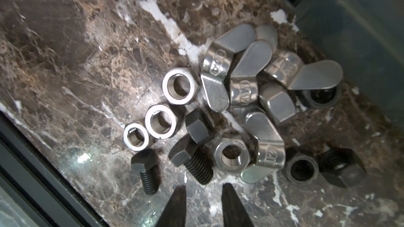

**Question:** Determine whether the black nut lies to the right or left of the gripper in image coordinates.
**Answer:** right

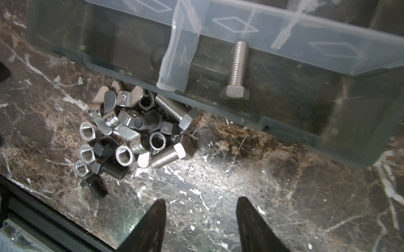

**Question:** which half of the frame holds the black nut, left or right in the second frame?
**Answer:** left

